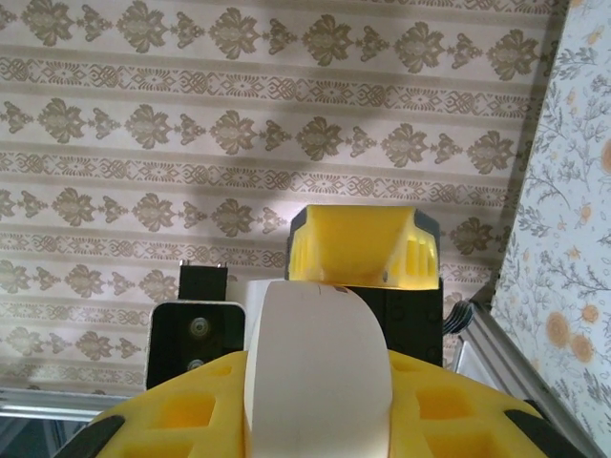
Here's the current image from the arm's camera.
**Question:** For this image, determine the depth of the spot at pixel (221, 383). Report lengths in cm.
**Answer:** Somewhere near 7.4 centimeters.

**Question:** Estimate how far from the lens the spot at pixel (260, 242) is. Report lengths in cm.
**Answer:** 64.8 centimeters, roughly.

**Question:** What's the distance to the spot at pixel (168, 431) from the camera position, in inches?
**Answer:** Close to 2.4 inches.

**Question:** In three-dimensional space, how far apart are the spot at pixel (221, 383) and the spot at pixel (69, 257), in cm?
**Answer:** Close to 71.7 centimeters.

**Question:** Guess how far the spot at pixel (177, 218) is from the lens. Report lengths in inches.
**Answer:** Approximately 25.0 inches.

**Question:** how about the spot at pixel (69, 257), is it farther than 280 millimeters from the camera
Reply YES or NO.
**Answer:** YES.

